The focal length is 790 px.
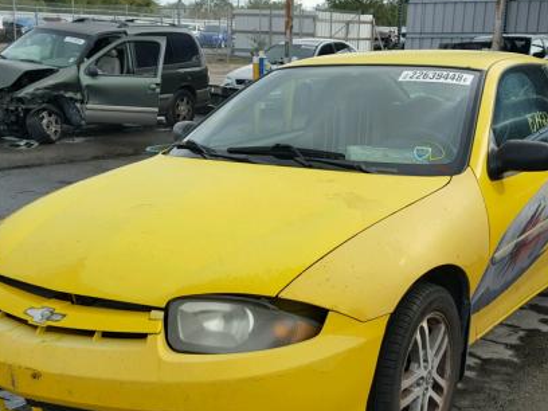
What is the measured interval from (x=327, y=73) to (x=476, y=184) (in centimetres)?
120

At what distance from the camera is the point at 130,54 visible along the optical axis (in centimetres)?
1263

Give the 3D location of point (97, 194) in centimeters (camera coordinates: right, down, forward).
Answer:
(-75, -5, 340)

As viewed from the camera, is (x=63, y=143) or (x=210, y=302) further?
(x=63, y=143)

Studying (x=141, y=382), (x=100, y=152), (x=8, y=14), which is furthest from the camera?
(x=8, y=14)

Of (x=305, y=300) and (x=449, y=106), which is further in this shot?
(x=449, y=106)

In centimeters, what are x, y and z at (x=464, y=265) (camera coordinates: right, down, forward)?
(74, 23, 309)

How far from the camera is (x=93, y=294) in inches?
101

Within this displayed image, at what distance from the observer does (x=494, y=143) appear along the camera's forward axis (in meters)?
3.62

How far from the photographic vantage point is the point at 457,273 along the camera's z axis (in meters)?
3.10

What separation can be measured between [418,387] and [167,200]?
121 centimetres

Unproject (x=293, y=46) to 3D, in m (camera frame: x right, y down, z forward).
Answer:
(0.44, -3.58, 18.06)

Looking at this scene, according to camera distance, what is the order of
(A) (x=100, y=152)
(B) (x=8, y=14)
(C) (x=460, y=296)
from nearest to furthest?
(C) (x=460, y=296), (A) (x=100, y=152), (B) (x=8, y=14)

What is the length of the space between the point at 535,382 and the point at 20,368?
8.09ft

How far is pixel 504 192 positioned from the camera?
3.52 m

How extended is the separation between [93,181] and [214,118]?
874 mm

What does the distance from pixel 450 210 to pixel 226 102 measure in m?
1.73

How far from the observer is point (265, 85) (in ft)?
14.4

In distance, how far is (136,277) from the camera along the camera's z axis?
259cm

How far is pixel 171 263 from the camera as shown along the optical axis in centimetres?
262

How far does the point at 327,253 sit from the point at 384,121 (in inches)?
50.8

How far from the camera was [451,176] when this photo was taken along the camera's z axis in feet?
10.9
